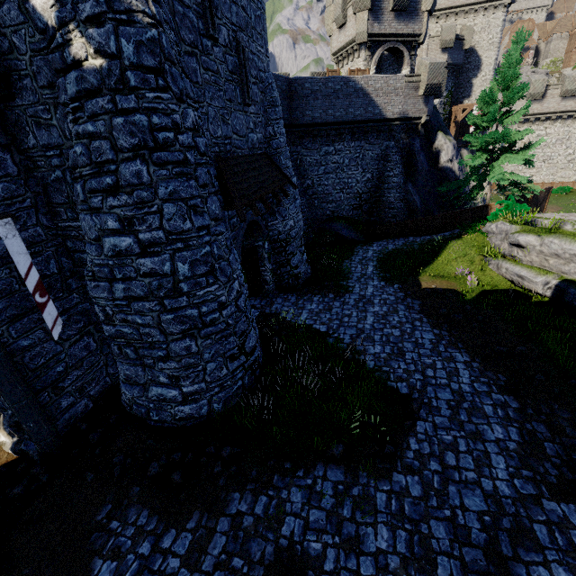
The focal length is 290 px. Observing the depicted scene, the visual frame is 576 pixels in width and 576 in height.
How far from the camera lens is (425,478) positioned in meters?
6.30

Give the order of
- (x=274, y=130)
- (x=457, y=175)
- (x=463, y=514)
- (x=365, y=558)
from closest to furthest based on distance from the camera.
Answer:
(x=365, y=558) < (x=463, y=514) < (x=274, y=130) < (x=457, y=175)

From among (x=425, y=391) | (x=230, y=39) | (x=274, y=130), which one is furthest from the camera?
(x=274, y=130)

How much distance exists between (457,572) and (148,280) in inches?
317

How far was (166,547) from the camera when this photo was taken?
18.1 feet

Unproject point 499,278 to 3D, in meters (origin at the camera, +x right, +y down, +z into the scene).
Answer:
(9.89, -0.44, 13.50)

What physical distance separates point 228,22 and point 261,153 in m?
4.04

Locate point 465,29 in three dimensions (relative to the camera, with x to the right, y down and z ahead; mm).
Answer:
(20155, -29340, 32656)

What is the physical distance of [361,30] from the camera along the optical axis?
21.6m

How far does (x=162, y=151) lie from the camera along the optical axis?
6.06m

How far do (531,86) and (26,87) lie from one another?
1689 inches

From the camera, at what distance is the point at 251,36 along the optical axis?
1080 centimetres

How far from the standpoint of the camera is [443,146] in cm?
2266

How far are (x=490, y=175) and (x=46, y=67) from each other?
73.4ft

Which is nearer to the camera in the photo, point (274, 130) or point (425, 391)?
point (425, 391)

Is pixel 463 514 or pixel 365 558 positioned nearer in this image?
pixel 365 558

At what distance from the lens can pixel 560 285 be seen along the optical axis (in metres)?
11.3

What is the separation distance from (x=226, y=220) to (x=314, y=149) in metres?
15.2

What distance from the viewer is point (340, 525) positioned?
564 cm

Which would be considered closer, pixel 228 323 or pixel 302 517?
pixel 302 517

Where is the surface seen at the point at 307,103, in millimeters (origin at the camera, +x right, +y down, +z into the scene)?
(1264, -12022, 18812)

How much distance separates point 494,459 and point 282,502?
15.9 feet

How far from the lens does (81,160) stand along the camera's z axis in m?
6.03
